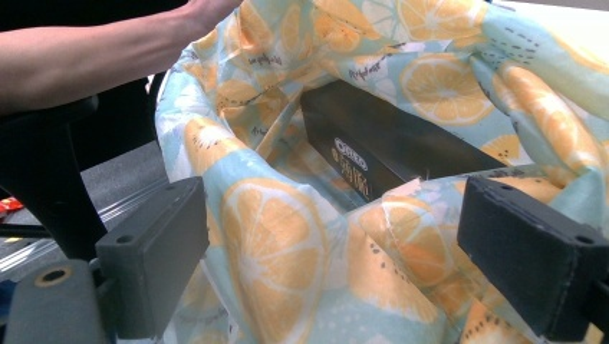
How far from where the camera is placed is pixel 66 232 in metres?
0.469

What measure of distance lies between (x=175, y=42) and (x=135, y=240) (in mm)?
330

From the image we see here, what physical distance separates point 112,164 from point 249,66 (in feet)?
5.893

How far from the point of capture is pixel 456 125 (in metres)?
0.179

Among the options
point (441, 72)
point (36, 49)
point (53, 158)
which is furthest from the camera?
point (53, 158)

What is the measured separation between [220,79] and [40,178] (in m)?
0.360

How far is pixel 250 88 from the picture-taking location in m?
0.229

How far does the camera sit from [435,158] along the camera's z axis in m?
0.180

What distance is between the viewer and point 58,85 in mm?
346

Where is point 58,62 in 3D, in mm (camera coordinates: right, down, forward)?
(-265, -118, 334)

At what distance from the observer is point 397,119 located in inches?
8.11

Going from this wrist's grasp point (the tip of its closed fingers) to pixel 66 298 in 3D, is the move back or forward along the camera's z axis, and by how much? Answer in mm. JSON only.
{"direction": "back", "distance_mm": 62}

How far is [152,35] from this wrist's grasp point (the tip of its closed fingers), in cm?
31.5

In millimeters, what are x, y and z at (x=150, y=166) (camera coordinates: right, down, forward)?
(-801, -24, 1623)

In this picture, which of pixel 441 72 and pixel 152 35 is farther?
pixel 152 35

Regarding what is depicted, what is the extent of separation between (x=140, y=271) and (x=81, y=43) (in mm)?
377

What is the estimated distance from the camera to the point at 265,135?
260 millimetres

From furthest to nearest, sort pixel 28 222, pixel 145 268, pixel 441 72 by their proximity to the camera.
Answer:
pixel 28 222 → pixel 441 72 → pixel 145 268

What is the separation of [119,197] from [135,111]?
42.6 cm

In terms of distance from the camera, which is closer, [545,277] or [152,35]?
[545,277]

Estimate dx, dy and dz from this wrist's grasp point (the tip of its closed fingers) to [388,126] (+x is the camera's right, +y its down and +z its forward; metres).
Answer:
(0.048, -0.036, 0.096)

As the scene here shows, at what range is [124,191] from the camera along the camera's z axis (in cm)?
151.5

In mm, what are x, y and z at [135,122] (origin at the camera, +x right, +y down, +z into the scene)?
(-834, -244, 1543)

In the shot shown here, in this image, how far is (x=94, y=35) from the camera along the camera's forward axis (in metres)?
0.334

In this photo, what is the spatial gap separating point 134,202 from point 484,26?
1.567 meters

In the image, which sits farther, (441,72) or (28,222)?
(28,222)

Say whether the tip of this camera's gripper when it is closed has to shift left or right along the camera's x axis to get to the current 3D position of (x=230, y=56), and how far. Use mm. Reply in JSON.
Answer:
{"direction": "left", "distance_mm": 60}
